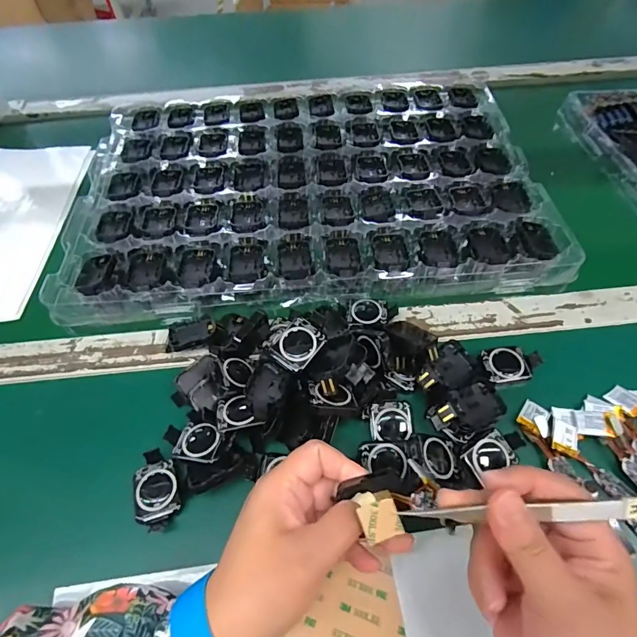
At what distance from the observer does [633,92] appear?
559 mm

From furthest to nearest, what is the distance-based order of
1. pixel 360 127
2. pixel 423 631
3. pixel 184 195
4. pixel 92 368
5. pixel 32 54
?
pixel 32 54, pixel 360 127, pixel 184 195, pixel 92 368, pixel 423 631

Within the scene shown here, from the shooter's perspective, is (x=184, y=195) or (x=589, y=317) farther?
(x=184, y=195)

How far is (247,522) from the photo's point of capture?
8.65 inches

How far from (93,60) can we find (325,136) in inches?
50.63

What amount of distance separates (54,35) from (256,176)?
1.22 metres

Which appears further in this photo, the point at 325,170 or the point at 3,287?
the point at 3,287

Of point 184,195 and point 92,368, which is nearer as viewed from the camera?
point 92,368

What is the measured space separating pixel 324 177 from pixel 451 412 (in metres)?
0.29

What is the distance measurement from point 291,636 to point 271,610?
0.08 meters

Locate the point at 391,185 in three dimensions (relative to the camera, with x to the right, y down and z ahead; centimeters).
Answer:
(8.0, -14.7, 44.4)

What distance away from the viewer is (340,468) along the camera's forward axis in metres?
0.24

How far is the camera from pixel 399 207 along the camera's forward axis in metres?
0.42

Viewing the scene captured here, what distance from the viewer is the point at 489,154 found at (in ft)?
1.54

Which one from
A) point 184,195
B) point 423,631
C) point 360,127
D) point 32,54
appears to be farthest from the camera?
point 32,54

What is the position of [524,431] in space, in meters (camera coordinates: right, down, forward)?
(0.162, 0.089, 0.316)

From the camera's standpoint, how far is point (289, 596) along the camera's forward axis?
197mm

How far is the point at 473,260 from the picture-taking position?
38.0 centimetres

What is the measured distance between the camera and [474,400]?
311 mm

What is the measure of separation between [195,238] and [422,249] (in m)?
0.23

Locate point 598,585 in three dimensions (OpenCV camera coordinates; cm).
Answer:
(12.8, 12.2, 18.4)

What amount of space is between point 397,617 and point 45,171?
2.214 ft

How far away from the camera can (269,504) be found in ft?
0.73
